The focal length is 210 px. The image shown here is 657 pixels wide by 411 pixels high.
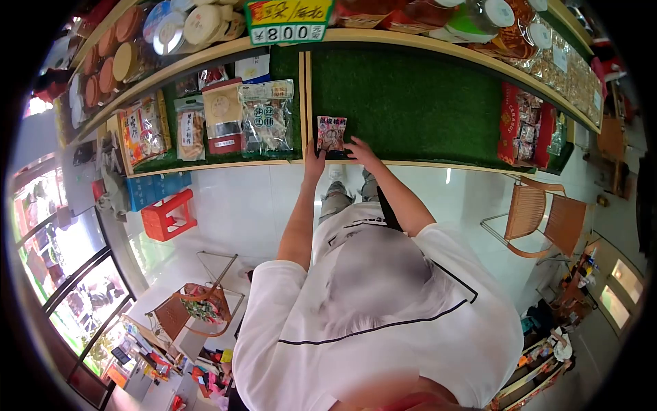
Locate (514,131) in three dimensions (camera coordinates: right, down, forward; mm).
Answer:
(757, -314, 589)

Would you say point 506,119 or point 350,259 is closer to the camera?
point 350,259

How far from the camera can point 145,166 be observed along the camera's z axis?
0.778 m

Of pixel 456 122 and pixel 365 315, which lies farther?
pixel 456 122

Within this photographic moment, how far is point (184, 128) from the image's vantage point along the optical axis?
68.7 centimetres

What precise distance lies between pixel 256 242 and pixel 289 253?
1511 millimetres

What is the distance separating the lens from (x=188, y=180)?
139.0 centimetres

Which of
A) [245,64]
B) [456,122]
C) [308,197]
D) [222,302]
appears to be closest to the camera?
[308,197]

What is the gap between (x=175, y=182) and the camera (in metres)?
1.236

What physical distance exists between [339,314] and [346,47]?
0.771 meters

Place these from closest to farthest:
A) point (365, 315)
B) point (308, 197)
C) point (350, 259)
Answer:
1. point (365, 315)
2. point (350, 259)
3. point (308, 197)

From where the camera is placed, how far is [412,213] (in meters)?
0.437

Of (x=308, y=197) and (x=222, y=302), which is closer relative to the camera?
(x=308, y=197)

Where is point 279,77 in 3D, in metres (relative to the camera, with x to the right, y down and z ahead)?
(-0.205, -0.486, 0.663)

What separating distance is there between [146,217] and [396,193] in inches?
74.07

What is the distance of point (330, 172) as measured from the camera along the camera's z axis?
1386mm

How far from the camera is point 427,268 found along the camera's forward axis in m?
0.266

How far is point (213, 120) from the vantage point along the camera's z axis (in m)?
0.694

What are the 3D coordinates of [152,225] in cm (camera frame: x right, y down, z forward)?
(-143.6, 15.4, 119.7)

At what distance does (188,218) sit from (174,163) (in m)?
0.964

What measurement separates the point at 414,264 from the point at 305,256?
25.8 cm

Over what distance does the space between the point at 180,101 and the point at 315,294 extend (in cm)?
94.6

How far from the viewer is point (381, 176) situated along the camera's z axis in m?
0.548
